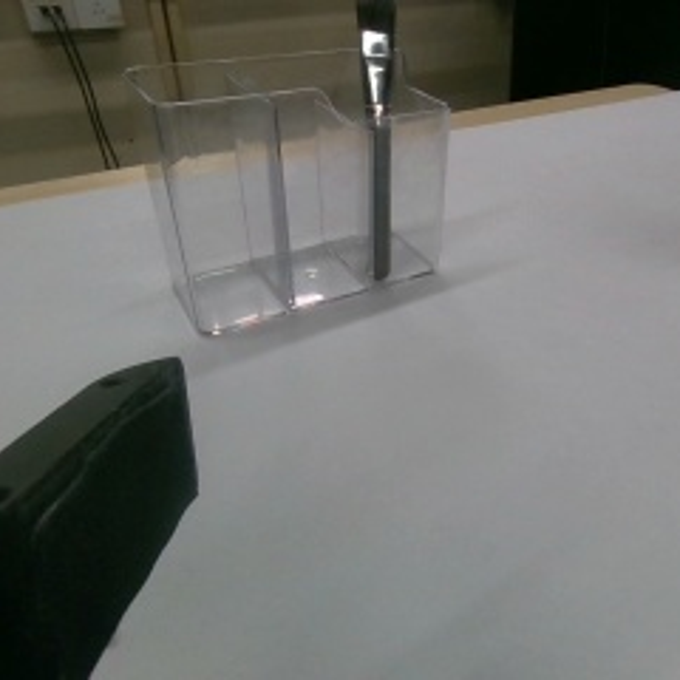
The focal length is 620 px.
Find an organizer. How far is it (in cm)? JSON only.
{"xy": [256, 120], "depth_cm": 23.1}
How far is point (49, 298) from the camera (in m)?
0.294
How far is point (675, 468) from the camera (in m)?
0.221
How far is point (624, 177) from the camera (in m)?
0.444
